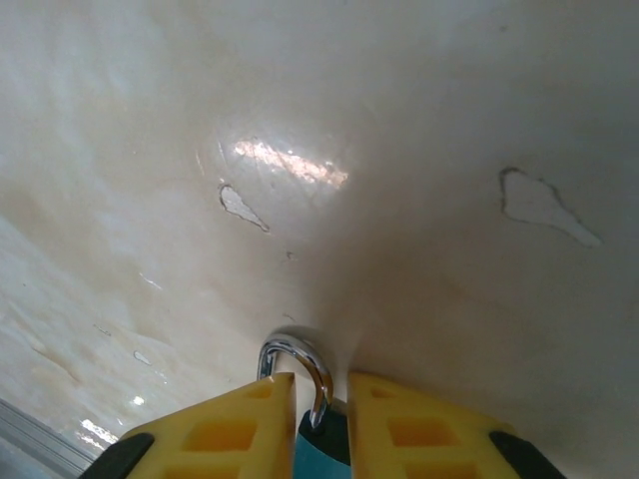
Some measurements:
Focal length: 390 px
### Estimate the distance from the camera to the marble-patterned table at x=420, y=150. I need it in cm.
5.8 cm

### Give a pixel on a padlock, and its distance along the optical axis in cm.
x=319, y=449, 9.2 cm

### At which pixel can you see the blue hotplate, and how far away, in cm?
blue hotplate not visible

